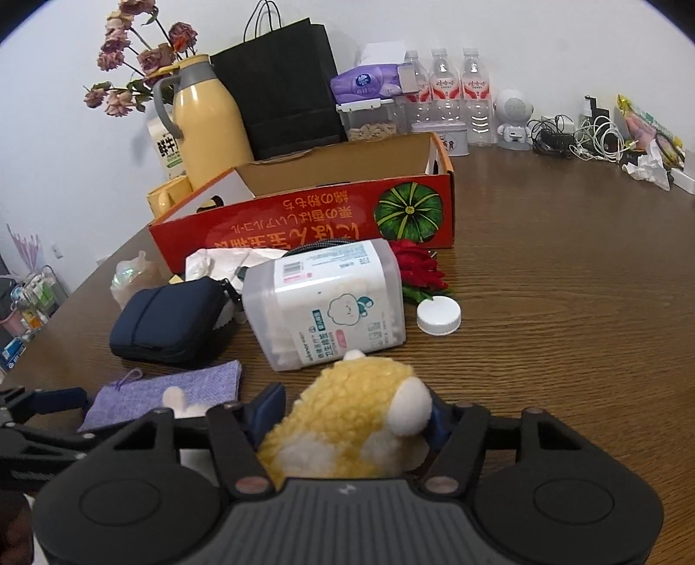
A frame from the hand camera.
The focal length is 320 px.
### Does the left half of the photo contain less or more of the navy pouch than the right half?
more

### If a pointer moved straight across the picture from left to right, would it pass the navy pouch before the white lid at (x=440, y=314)?
yes

### Would recording the width of the navy pouch in place of the width of the white lid overestimate or underestimate the true width of the white lid?
overestimate

